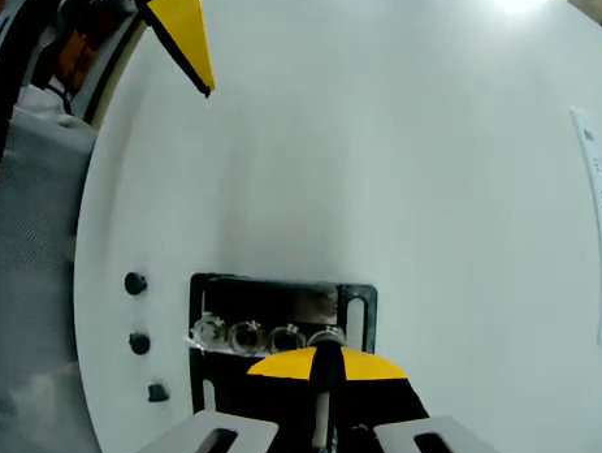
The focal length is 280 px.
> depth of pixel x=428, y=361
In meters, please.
about 0.177m
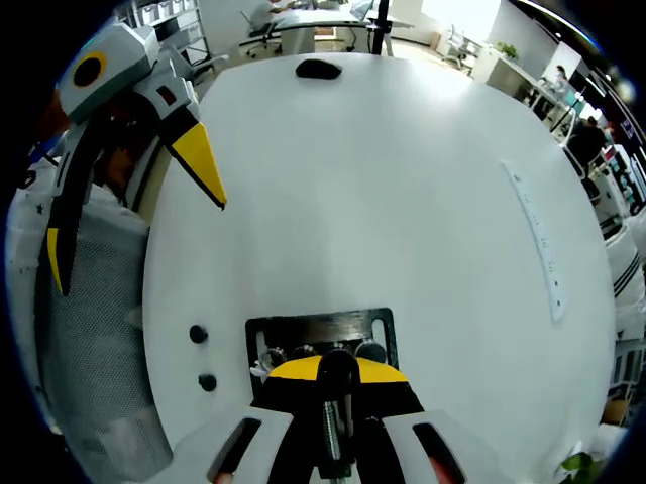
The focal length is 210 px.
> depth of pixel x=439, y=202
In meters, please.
about 0.237m
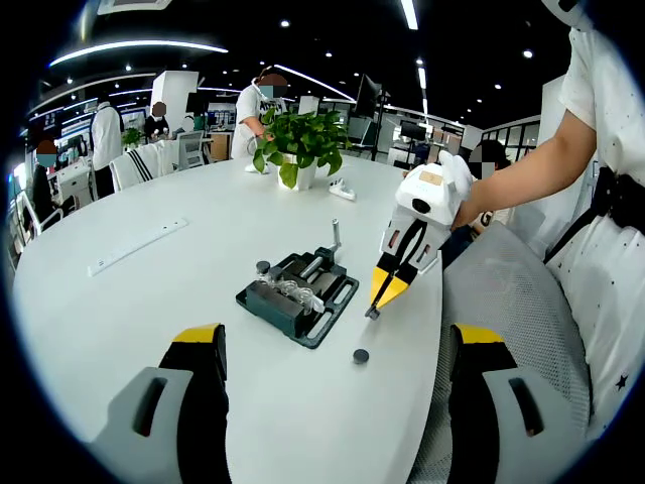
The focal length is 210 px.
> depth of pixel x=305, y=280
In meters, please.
about 0.297m
